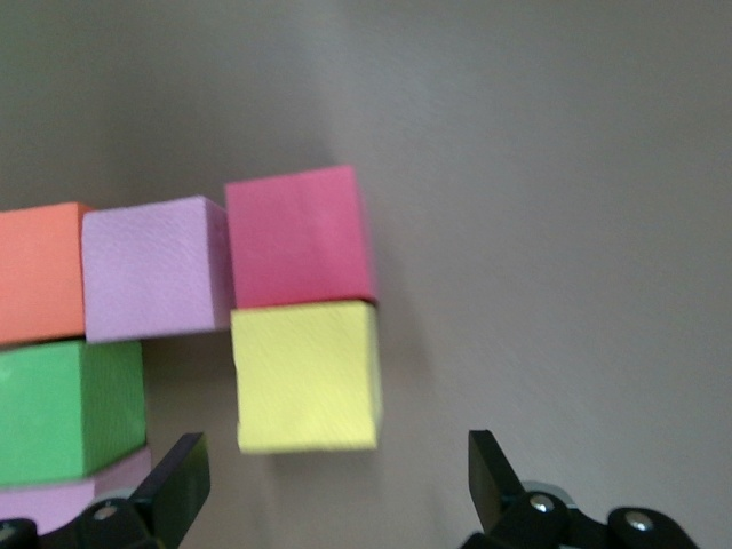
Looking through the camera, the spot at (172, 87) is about 10.7 inches away.
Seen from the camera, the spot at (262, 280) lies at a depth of 7.6 inches.
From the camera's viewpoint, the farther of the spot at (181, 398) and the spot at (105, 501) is the spot at (181, 398).
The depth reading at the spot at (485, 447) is 5.2 inches.
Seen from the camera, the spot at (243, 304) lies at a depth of 7.6 inches.
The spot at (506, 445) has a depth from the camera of 9.3 inches.
